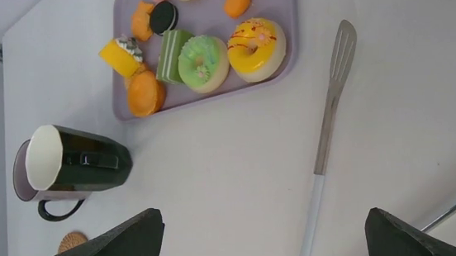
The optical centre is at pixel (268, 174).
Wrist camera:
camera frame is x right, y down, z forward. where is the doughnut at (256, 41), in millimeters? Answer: (-12, -140, 375)
